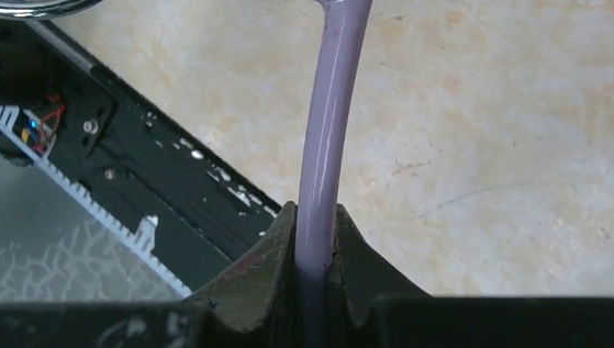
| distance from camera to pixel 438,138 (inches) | 14.4 |
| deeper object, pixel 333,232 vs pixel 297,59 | pixel 297,59 |
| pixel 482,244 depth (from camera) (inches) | 14.3 |
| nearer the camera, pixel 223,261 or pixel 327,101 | pixel 327,101 |
